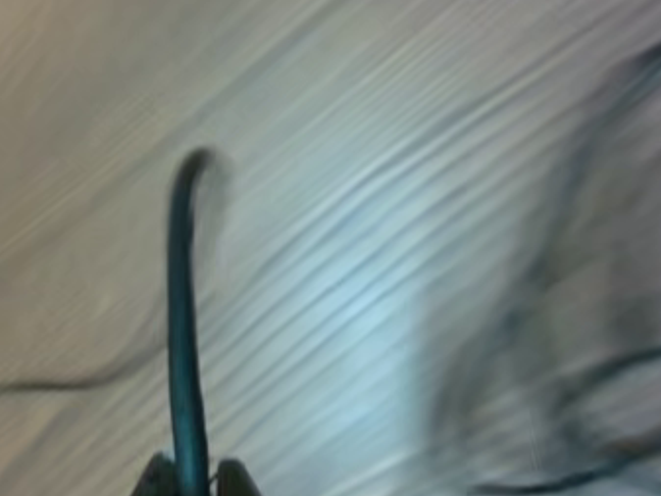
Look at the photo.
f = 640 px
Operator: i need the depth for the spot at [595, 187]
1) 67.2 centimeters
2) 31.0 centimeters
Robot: 2) 31.0 centimeters
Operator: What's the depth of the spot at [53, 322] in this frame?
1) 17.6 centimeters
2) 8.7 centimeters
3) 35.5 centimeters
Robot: 3) 35.5 centimeters
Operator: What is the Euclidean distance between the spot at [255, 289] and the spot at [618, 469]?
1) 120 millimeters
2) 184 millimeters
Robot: 2) 184 millimeters
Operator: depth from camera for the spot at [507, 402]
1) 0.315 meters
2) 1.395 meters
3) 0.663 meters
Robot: 1) 0.315 meters
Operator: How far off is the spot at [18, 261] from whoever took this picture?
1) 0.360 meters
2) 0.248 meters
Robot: 1) 0.360 meters
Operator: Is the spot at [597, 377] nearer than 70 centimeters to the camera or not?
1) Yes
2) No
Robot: 1) Yes
